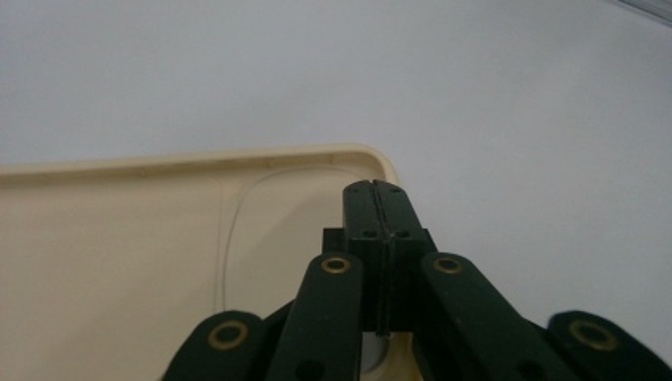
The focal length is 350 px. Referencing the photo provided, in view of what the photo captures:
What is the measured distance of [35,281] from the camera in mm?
92

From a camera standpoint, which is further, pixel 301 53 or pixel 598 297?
pixel 301 53

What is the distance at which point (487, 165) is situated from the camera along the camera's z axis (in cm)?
13.1

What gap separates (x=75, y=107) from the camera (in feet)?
0.455

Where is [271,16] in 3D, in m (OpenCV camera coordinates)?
(-0.033, -0.088, 0.173)

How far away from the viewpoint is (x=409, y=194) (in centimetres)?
12.3

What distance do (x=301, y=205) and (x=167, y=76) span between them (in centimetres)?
9.4

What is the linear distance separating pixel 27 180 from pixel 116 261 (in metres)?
0.041

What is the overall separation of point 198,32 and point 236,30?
0.018m

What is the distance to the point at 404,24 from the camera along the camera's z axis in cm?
17.3

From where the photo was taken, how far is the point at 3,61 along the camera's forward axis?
15.1cm

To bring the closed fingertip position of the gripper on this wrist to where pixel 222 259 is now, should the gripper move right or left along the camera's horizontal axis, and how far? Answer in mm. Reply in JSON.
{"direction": "left", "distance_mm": 42}

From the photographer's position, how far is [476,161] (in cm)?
13.2

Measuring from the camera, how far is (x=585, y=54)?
0.166 m

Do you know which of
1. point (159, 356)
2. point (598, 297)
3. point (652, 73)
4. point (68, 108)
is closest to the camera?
point (159, 356)

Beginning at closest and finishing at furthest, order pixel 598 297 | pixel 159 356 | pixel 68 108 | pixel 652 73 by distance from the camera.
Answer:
1. pixel 159 356
2. pixel 598 297
3. pixel 68 108
4. pixel 652 73

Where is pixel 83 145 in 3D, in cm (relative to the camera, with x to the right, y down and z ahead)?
(-9.6, -1.7, 12.9)

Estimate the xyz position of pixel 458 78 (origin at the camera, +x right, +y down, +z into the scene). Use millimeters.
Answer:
(55, -50, 155)

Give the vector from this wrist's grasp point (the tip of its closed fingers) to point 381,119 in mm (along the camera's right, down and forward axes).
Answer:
(8, -36, 27)

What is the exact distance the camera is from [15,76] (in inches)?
5.75

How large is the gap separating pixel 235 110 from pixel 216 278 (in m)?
0.074

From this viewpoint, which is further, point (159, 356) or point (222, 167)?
point (222, 167)

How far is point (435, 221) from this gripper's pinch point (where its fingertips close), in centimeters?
2.5

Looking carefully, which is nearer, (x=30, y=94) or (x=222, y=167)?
(x=222, y=167)

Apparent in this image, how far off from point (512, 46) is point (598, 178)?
77 millimetres

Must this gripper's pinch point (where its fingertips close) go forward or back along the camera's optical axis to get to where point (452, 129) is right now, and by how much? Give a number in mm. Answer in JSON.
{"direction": "forward", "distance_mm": 26}

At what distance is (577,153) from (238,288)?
0.136m
